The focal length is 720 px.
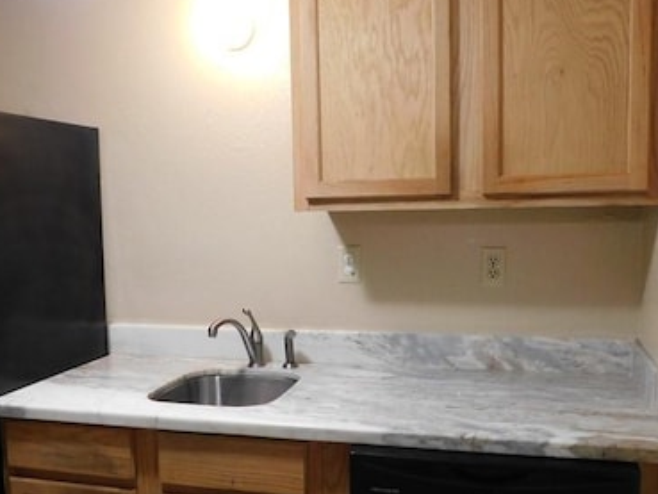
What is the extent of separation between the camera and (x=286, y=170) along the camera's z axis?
2.45 meters

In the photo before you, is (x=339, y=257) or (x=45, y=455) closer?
(x=45, y=455)

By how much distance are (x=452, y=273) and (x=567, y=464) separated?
840 mm

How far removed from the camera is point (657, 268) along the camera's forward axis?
1.89 metres

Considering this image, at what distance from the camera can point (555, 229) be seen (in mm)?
2238

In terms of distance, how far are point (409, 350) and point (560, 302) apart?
1.61 ft

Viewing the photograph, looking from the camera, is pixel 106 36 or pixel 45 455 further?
pixel 106 36

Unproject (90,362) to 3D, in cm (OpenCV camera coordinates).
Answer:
(-84, 41, 245)

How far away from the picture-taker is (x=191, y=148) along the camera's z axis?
8.29ft

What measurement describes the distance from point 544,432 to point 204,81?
63.1 inches

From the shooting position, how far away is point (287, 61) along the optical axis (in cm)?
243

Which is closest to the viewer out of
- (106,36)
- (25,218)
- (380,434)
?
(380,434)

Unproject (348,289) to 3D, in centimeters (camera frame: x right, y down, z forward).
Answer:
(6, 15, 241)

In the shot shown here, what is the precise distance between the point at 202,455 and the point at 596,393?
3.56ft

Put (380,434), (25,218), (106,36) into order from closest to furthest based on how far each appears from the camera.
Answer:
1. (380,434)
2. (25,218)
3. (106,36)

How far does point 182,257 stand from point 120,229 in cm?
26

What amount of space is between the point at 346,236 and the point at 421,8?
29.9 inches

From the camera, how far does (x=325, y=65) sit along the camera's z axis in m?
2.04

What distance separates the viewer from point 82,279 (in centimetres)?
246

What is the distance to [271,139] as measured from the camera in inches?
96.7

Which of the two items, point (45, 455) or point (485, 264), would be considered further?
point (485, 264)

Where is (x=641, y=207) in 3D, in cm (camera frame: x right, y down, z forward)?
(90, -11, 214)

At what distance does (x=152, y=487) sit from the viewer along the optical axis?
6.15 ft
